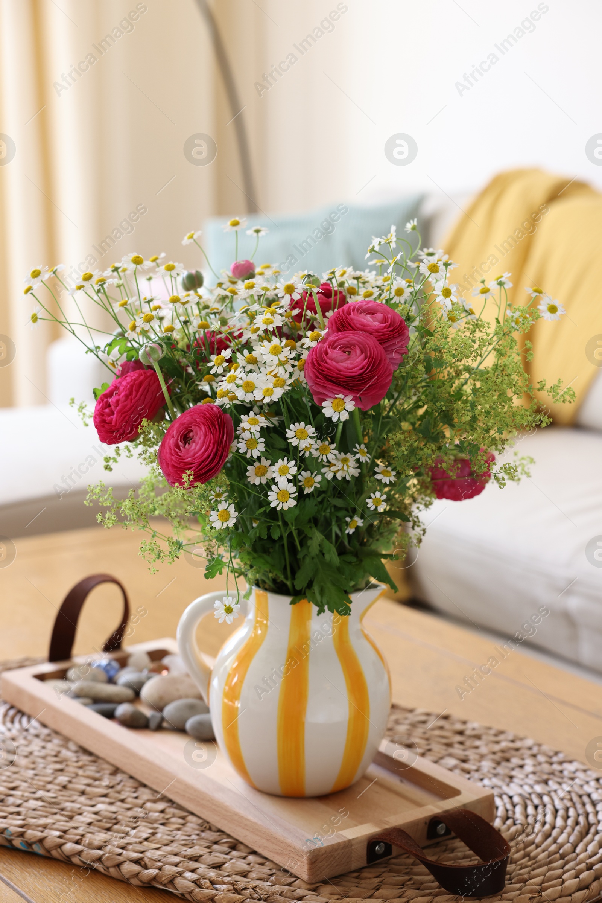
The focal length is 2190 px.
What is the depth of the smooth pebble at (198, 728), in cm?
175.4
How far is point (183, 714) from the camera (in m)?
1.782
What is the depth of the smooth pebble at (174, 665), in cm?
191.6
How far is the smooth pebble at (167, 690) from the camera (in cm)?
182.7
